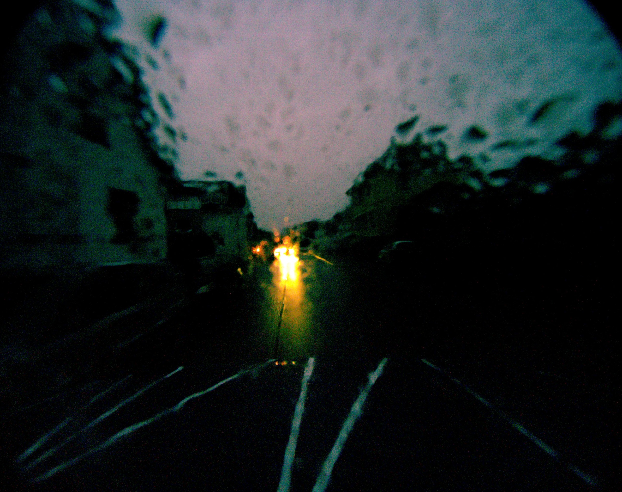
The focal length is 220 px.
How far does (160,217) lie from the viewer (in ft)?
29.7

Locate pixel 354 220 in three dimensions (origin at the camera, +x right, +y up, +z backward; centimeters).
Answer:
(508, 340, -2657)

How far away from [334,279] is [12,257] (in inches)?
358

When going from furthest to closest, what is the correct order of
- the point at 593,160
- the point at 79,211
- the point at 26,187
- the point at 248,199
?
the point at 248,199 → the point at 593,160 → the point at 79,211 → the point at 26,187

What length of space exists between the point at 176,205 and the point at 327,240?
23.1 metres

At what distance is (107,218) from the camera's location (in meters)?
6.38

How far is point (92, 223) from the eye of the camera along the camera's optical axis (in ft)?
19.3

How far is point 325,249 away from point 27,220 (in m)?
35.2

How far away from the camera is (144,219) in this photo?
8046mm

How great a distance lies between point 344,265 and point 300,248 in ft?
144

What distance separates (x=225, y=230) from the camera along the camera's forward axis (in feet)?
84.9

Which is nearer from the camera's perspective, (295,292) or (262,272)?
(295,292)

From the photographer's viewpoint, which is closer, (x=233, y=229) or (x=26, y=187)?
(x=26, y=187)

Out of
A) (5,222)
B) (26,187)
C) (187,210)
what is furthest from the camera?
(187,210)

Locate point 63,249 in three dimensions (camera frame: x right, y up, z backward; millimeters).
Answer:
(-5819, -13, -5110)

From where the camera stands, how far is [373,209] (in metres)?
18.6

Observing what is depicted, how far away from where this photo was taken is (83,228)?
221 inches

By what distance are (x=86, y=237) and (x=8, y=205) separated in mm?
1676

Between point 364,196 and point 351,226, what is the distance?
6904 millimetres

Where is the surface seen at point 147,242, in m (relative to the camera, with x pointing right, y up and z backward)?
(-6.16, 0.23, -8.15)

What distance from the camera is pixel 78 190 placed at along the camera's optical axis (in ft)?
18.2

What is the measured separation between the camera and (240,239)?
86.0 feet

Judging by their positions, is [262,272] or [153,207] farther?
[262,272]
